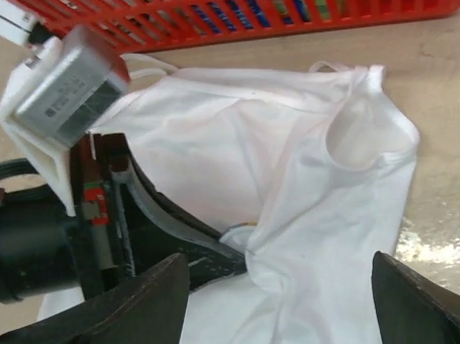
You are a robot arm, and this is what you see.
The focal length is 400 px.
The forward offset of the fabric at 296,162 from the gripper's fingertips along the gripper's pointing direction is 4.6 inches.
Measured left/right from the fingertips, the fabric at 296,162 sits 0.4 inches right.
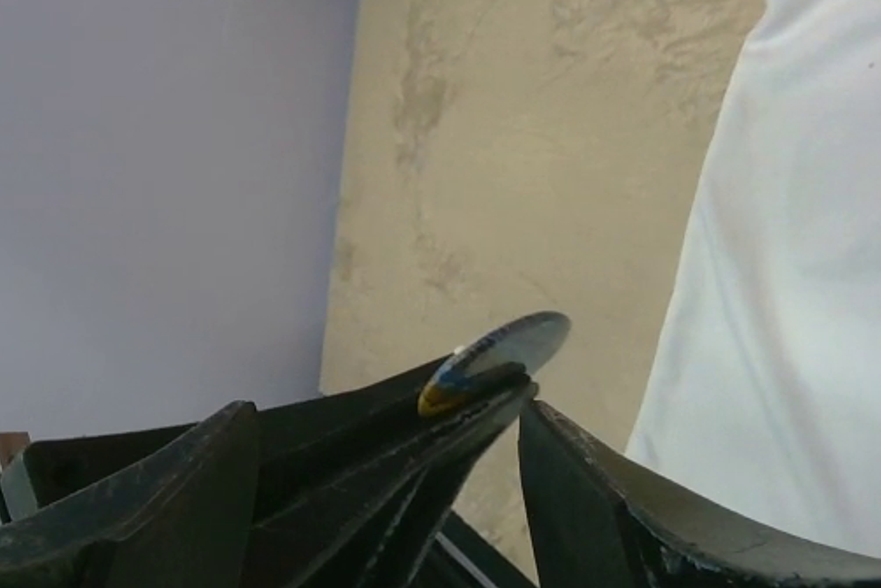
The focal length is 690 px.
The forward offset of the T-shirt at 790,408 from the gripper's fingertips along the gripper's pointing direction is 3.1 inches.
Measured left/right from the fingertips, the T-shirt at 790,408 sits 6.7 inches right.
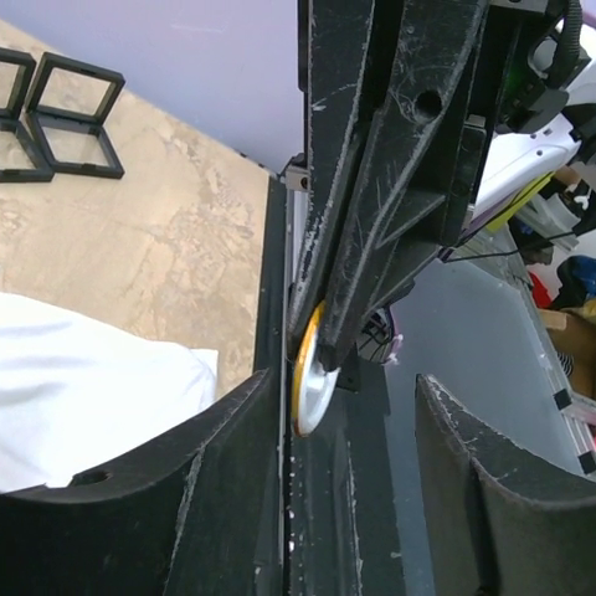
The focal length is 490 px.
The forward offset of the cloth at 67,391 from the gripper's fingertips along the gripper's pointing direction is 3.9 inches.
Measured left/right from the fingertips, the cloth at 67,391 sits 8.1 inches left.
